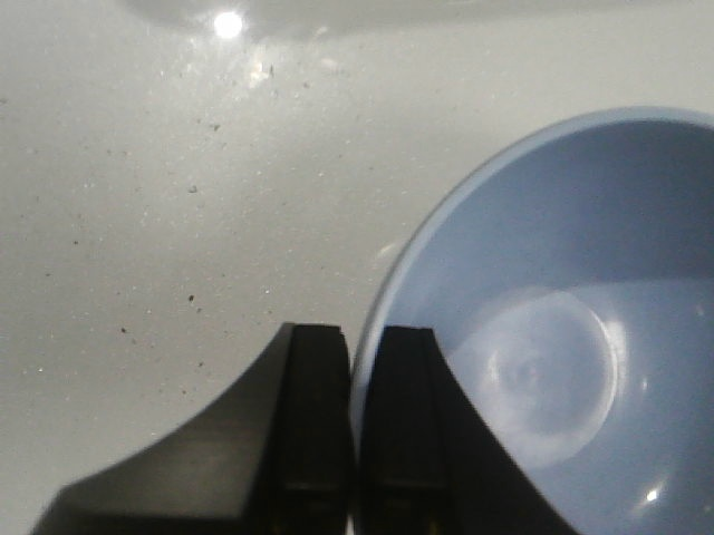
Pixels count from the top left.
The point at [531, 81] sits 20.9 cm from the camera.
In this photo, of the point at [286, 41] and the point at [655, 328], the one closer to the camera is the point at [655, 328].
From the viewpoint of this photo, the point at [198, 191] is 19.3 cm away.
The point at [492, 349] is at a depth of 16.1 cm.
